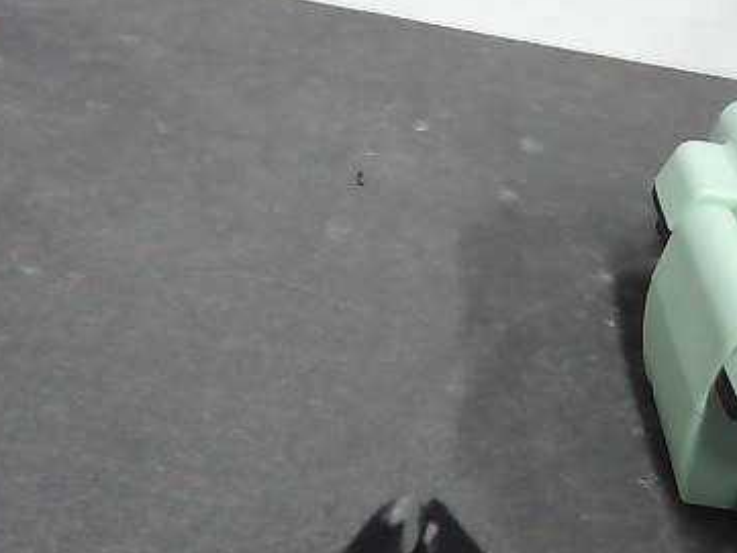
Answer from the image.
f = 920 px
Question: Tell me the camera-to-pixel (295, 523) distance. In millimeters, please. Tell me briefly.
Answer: Pixel (295, 523) sits about 270 mm away.

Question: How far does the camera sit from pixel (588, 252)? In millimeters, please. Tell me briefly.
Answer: It's roughly 433 mm from the lens.

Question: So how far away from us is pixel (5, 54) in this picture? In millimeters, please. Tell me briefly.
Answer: Looks like 525 mm.

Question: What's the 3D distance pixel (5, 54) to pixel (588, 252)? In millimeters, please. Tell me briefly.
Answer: roughly 334 mm

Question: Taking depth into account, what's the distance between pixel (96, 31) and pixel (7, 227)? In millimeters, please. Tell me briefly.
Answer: ~237 mm

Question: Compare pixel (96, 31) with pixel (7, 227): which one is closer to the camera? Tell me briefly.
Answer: Pixel (7, 227) is nearer the lens.

